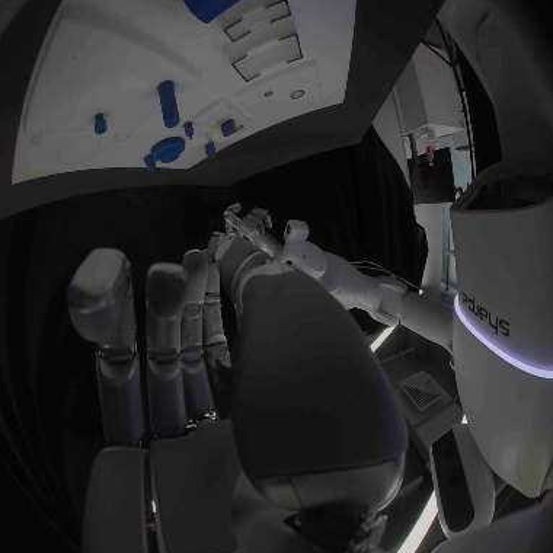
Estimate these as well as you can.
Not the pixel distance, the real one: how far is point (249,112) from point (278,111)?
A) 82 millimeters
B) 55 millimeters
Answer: B
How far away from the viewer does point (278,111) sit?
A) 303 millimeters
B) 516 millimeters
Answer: A
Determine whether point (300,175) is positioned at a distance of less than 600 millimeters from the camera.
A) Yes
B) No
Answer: B
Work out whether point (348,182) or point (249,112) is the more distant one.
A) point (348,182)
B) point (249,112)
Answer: A
